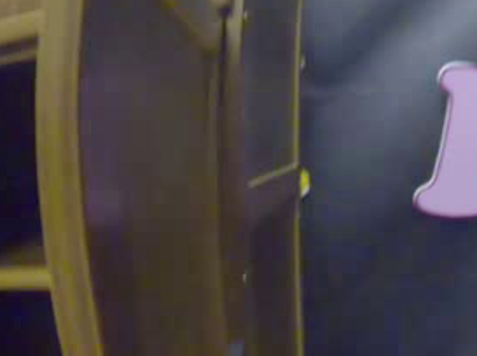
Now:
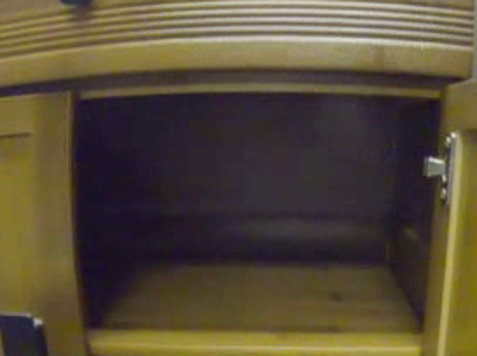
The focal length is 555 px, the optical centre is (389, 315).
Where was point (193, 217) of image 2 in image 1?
hidden
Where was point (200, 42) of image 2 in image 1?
[11, 19]
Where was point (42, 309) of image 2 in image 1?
out of view
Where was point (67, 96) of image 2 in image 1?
out of view
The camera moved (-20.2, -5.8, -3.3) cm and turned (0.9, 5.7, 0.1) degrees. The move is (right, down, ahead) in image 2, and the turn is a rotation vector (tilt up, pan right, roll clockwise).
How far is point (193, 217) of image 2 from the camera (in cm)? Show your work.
Same point in image 1: hidden, so can't triangulate
Depth by eye ~ 61.9 cm
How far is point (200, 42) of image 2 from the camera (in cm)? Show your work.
Same point in image 1: (11, 19)
Lens distortion: too large to triangulate
Depth by eye ~ 30.4 cm
